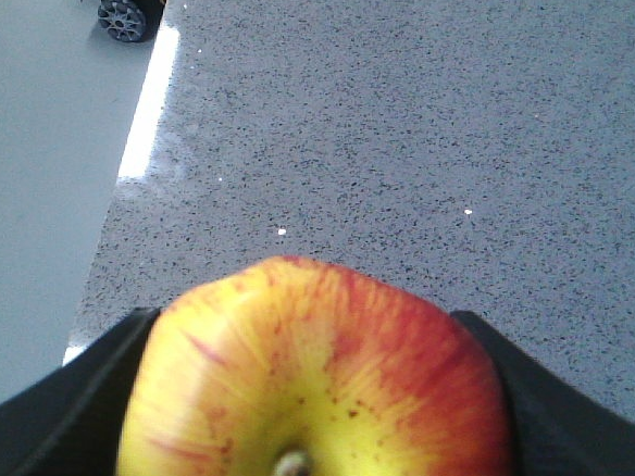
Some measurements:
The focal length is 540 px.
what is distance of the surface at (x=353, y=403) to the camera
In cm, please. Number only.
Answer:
8.3
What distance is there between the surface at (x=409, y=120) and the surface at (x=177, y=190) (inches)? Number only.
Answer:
7.7
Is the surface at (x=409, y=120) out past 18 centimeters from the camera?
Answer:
yes
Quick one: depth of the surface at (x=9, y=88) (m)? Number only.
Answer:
1.671
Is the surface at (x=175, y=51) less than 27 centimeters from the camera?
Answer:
no
